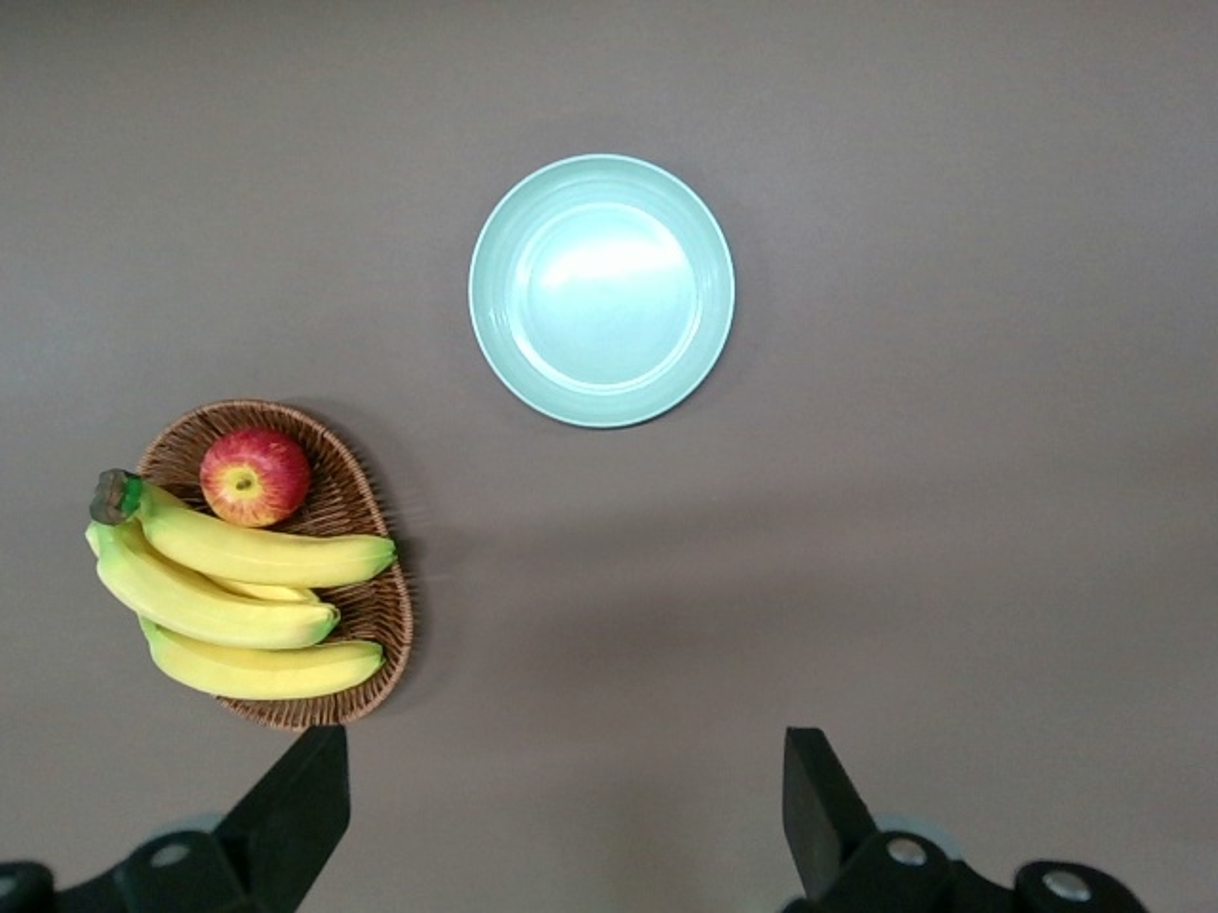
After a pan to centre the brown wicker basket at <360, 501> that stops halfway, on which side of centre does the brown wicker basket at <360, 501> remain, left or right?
left
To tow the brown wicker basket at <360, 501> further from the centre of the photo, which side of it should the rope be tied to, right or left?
left
